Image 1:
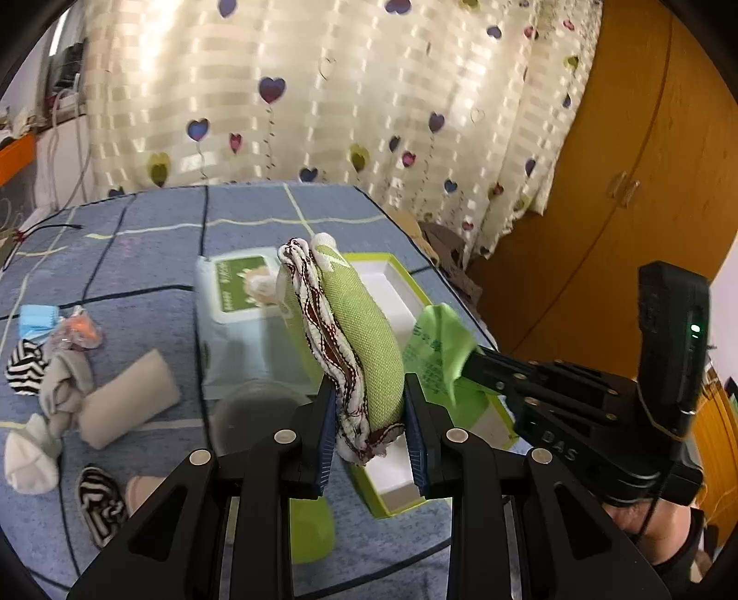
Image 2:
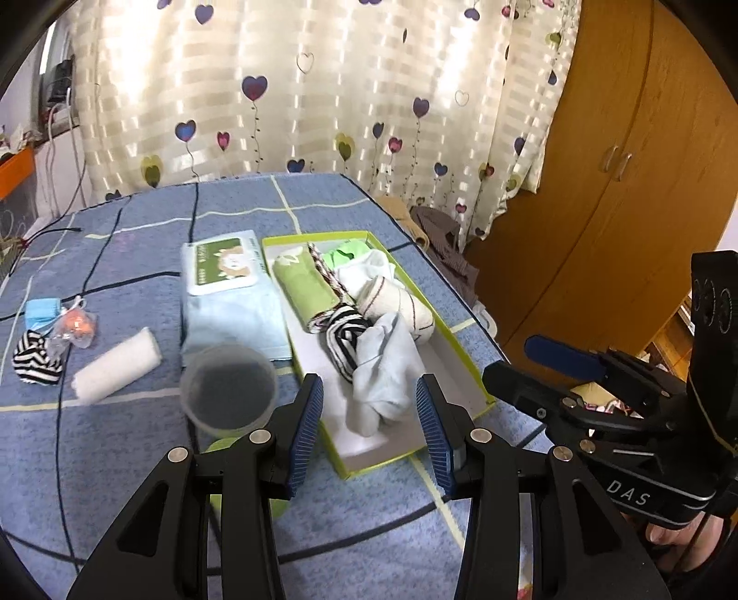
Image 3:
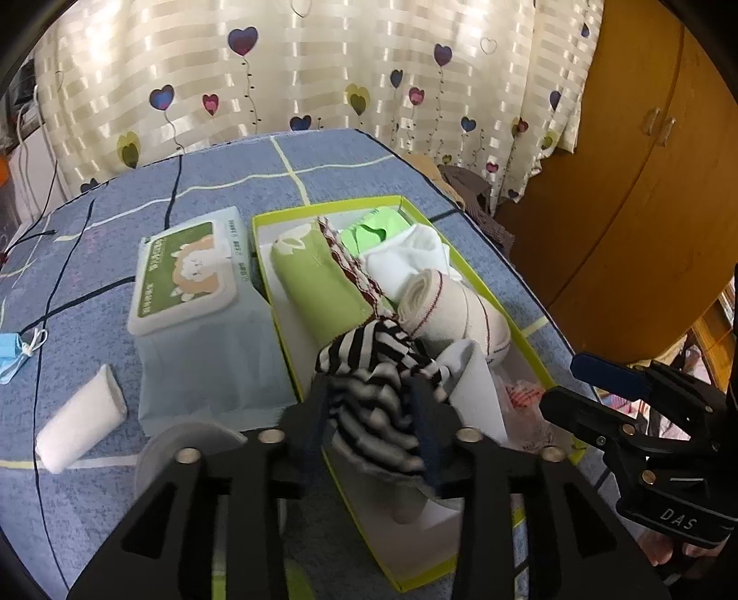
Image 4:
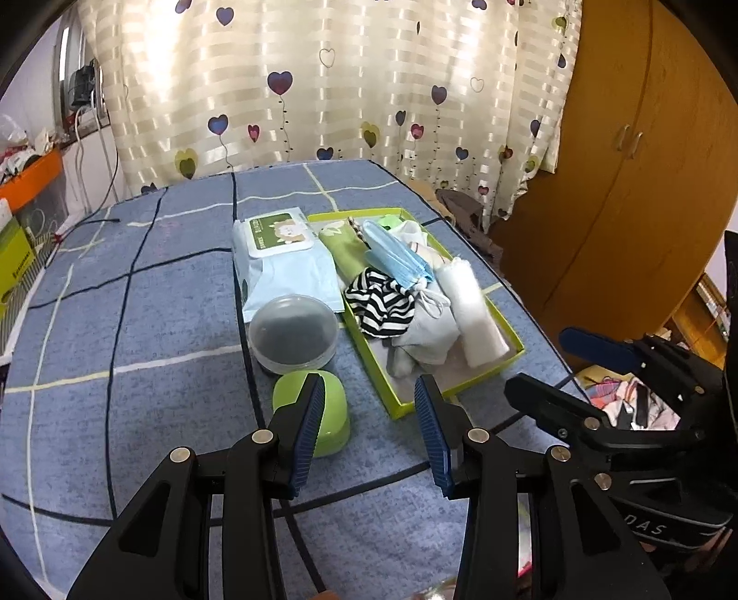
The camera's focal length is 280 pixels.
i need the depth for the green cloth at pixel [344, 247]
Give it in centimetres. I'd say 33.3 centimetres.
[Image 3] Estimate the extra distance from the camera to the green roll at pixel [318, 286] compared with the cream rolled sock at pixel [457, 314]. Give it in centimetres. It's 2.8 centimetres deeper.
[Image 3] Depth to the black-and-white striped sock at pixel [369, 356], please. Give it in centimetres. 13.5 centimetres or so.
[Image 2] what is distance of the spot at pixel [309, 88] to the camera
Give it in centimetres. 48.0 centimetres from the camera.
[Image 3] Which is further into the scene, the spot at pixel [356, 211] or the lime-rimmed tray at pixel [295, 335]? I think the spot at pixel [356, 211].
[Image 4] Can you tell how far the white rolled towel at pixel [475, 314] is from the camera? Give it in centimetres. 25.0 centimetres or so.
